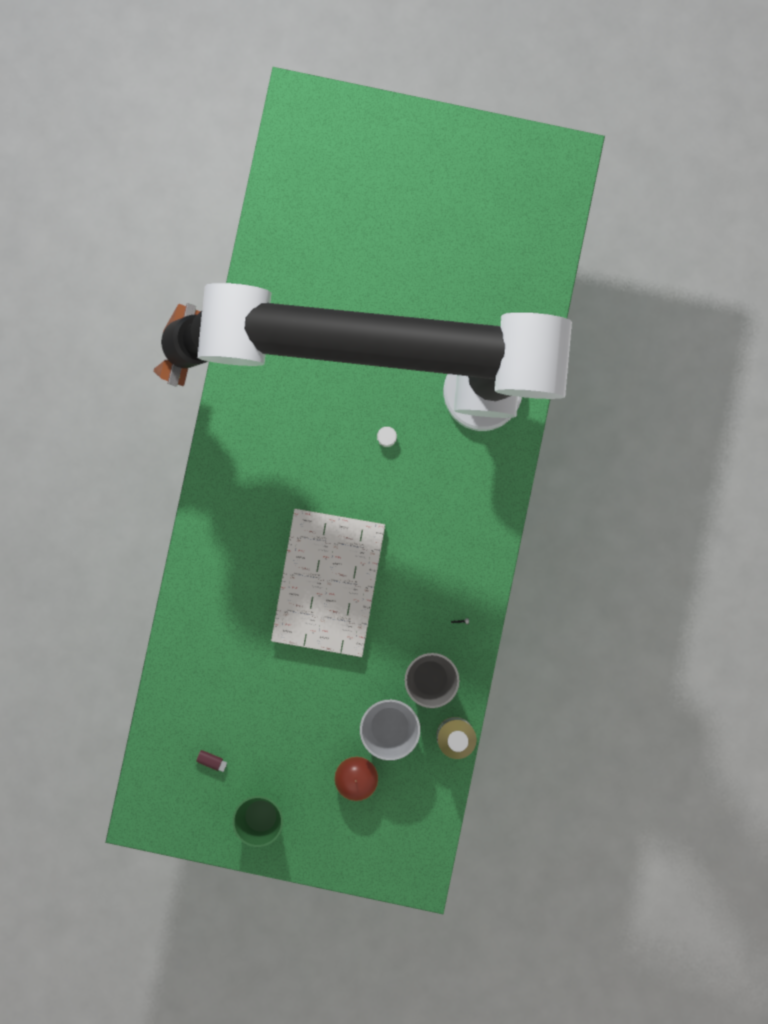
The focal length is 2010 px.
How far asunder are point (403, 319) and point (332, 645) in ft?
2.079

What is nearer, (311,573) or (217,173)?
(311,573)

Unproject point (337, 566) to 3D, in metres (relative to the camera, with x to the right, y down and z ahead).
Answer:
(-0.072, 0.085, 3.135)

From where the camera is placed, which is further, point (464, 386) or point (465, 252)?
point (465, 252)

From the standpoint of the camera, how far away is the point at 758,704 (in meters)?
3.807

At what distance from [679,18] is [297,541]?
1.419 metres

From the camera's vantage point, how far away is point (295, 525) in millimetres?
3138

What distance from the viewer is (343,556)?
10.289 ft

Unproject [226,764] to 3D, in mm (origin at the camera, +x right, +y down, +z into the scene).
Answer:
(-246, 394, 3137)

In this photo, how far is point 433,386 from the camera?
3.176m

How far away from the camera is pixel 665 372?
3.836 metres

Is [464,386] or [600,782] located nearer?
[464,386]

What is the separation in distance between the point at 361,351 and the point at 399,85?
1.290m

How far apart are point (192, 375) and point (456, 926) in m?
1.156

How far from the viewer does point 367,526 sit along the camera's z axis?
3.138m

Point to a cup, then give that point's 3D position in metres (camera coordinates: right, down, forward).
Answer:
[432, 680], at (0.076, 0.264, 3.151)

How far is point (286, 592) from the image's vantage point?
10.281 ft

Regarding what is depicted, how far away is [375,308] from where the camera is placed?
318.1 centimetres
